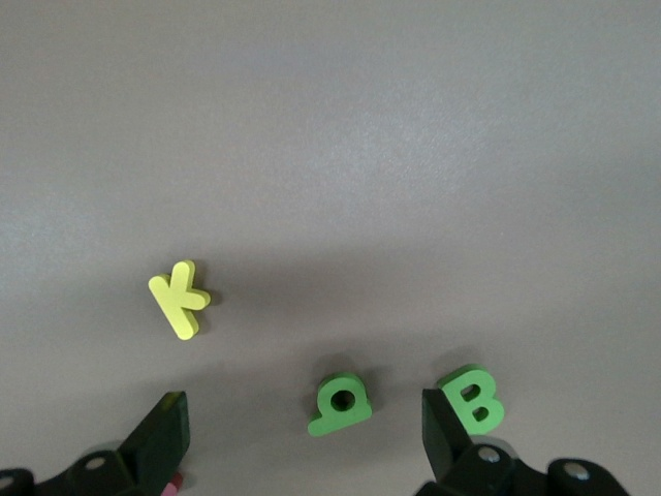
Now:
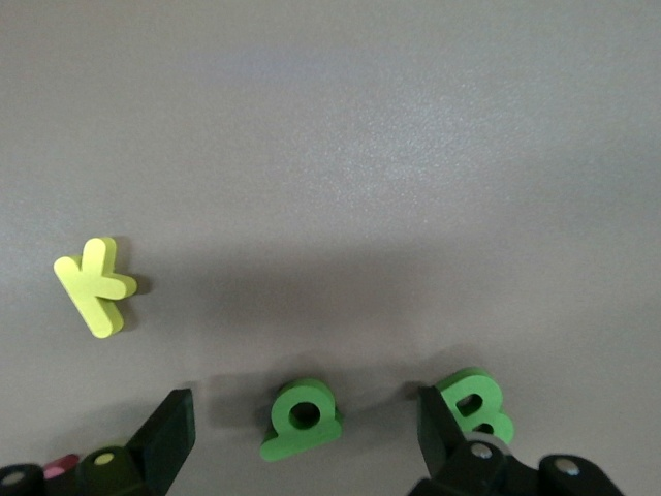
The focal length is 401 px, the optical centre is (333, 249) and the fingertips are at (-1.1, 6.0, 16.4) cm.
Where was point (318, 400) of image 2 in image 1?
[353, 389]
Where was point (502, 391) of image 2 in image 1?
[496, 381]
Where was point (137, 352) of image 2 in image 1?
[210, 351]
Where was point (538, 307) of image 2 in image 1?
[531, 304]
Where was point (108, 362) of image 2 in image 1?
[188, 358]
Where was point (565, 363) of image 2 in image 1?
[550, 353]
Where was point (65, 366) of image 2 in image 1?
[152, 362]
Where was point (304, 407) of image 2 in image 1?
[342, 394]
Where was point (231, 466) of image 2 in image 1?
[284, 441]
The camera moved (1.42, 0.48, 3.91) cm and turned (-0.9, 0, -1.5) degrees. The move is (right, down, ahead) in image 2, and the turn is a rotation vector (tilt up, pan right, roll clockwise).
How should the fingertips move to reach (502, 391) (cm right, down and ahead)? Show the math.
In image 1: (496, 381)
Lens distortion: small, but the parallax is too slight for a reliable depth
Estimated depth: about 14.8 cm
Right of the camera = (x - centre x) * depth / focal length = (502 - 333) * 14.8 / 401 = 6.2 cm
Down from the camera = (y - centre y) * depth / focal length = (391 - 249) * 14.8 / 401 = 5.2 cm
Offset = (right, down, depth) - fingertips = (6.2, 5.2, 14.8) - (-1.1, 6.0, 16.4) = (7.3, -0.8, -1.6) cm
Between the fingers? no
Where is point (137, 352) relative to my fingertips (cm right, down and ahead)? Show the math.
In image 1: (210, 351)
Lens distortion: small
Corrected for the turn = (210, 351) rotated by (0.9, 0, 1.5) degrees = (208, 341)
Disparity in x = 208 - 137 = 71 px
Pixels from centre = 208 - 333 = -125 px
Depth = (focal length * move right - pixels from centre * move ahead) / disparity = (401 * 1.42 - (-125) * 3.91) / 71 = (569.42 - (-488.75)) / 71 = 1058.17 / 71 = 14.9 cm
Right of the camera = (x - centre x) * depth / focal length = (137 - 333) * 14.9 / 401 = -7.3 cm
Down from the camera = (y - centre y) * depth / focal length = (352 - 249) * 14.9 / 401 = 3.8 cm
Offset = (right, down, depth) - fingertips = (-7.3, 3.8, 14.9) - (-1.1, 6.0, 16.4) = (-6.2, -2.2, -1.5) cm
Between the fingers? no
